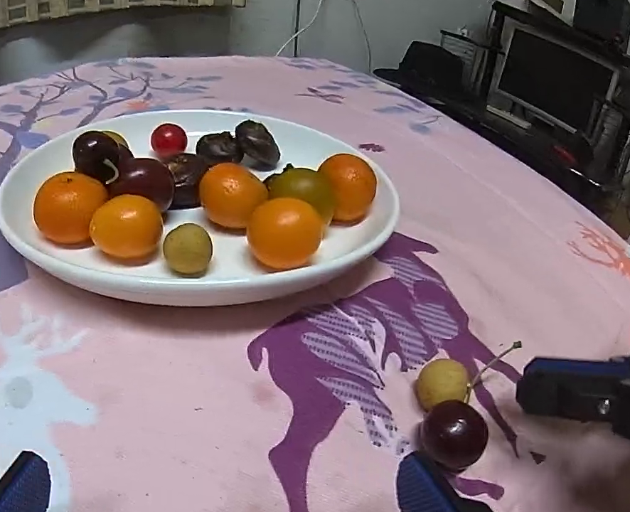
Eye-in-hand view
**What is the distance between point (324, 397) and point (380, 178), measured point to point? Give it in cm.**
17.4

**Is point (324, 397) nearer to the camera than point (212, 505), or the other way round?**
point (212, 505)

**Say the depth of point (207, 419). Give it in cm.**
16.2

**What depth does the camera see point (80, 269) at? Give it in cm.**
16.6

**Is point (454, 403) set back farther from the camera than point (380, 178)?**
no

**Estimate depth: point (545, 313). Give it in cm.**
27.1

